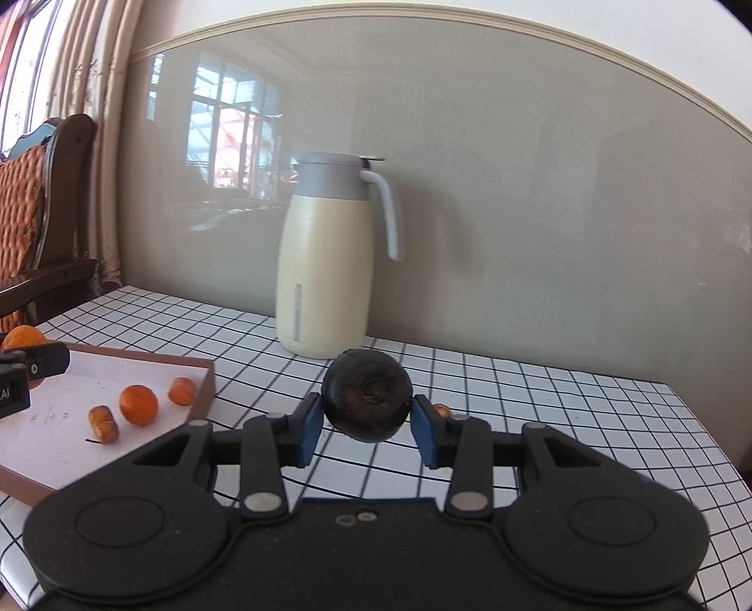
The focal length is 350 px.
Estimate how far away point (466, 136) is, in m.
0.463
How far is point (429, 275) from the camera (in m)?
0.546
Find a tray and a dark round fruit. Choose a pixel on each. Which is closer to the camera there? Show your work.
Tray: at (205, 386), depth: about 31.9 cm
Dark round fruit: at (368, 396), depth: about 13.7 cm
Compare the depths: 13.7 < 31.9
Answer: dark round fruit
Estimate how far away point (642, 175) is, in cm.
40.7
